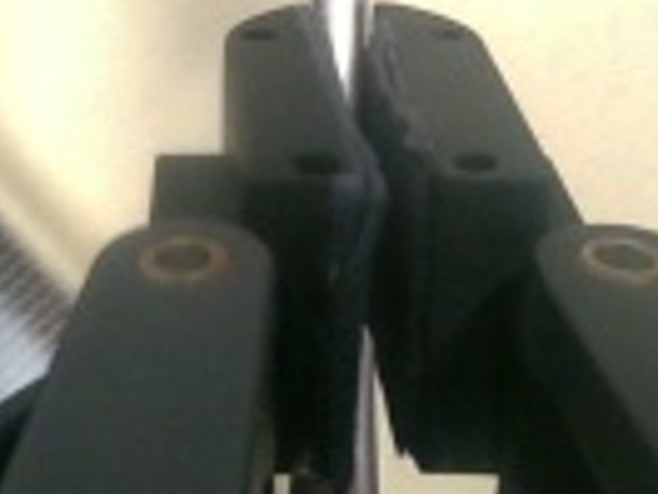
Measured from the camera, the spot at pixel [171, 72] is 14.7cm away.
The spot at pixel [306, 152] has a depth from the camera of 8.9cm.
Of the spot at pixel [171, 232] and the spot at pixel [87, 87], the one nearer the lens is the spot at pixel [171, 232].
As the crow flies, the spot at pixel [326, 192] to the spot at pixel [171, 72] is 6.9cm.
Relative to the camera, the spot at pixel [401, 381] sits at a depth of 9.0cm.
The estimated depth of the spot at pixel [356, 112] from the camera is 10.6cm.
